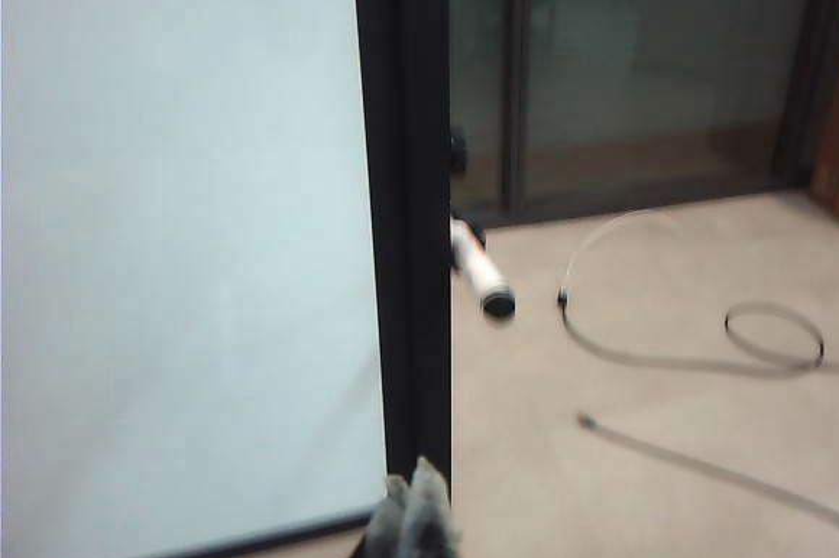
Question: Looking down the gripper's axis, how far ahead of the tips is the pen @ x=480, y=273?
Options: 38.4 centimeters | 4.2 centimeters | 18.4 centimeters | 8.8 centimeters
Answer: 18.4 centimeters

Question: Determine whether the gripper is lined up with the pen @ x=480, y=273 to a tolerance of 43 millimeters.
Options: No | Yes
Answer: No

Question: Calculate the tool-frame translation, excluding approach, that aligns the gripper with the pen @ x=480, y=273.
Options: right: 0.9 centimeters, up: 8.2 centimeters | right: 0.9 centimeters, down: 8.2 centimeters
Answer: right: 0.9 centimeters, down: 8.2 centimeters

